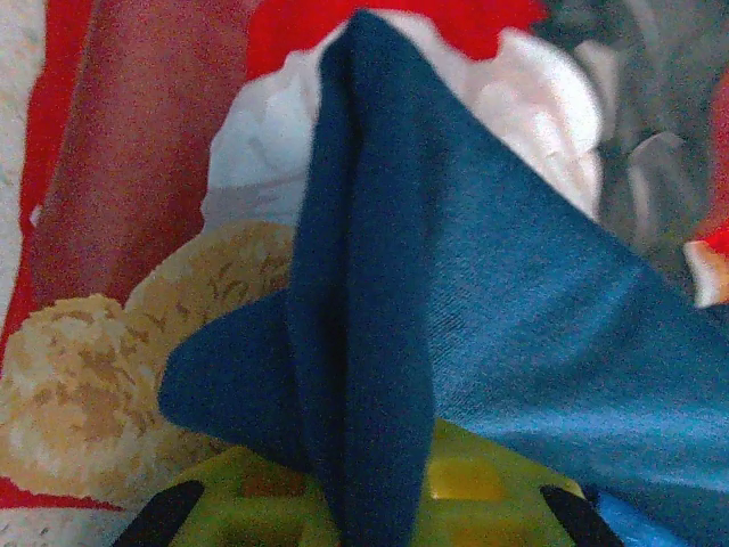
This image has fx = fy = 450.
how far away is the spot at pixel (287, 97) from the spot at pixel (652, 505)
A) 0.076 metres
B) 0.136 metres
B) 0.136 metres
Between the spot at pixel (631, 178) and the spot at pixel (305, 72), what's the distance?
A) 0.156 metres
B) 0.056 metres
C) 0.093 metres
C) 0.093 metres
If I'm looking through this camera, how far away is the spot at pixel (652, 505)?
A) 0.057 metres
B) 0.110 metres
B) 0.110 metres
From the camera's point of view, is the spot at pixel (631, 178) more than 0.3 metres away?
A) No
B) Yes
A) No
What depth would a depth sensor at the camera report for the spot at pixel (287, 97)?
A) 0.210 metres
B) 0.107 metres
B) 0.107 metres
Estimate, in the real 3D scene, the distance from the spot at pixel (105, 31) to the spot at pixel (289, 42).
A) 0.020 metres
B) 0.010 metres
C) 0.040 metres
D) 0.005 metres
C) 0.040 metres
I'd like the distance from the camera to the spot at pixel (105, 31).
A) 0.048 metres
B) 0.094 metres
B) 0.094 metres
